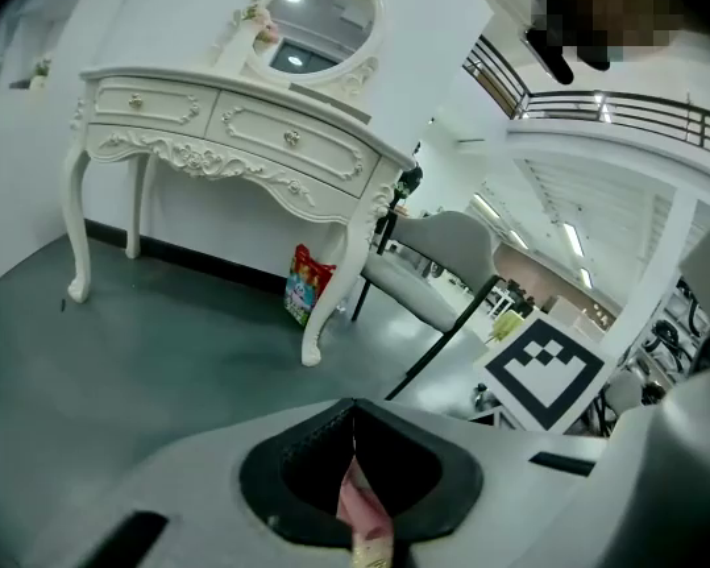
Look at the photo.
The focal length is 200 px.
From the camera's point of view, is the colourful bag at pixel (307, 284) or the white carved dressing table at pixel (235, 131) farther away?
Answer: the colourful bag
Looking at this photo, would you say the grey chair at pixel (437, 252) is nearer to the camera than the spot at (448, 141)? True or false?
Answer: true
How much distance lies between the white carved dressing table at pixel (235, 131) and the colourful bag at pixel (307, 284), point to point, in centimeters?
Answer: about 58.2 centimeters
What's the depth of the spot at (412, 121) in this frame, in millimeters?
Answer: about 764 millimeters
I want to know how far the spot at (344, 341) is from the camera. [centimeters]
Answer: about 95.9 centimeters
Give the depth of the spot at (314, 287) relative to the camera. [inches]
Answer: about 31.2 inches
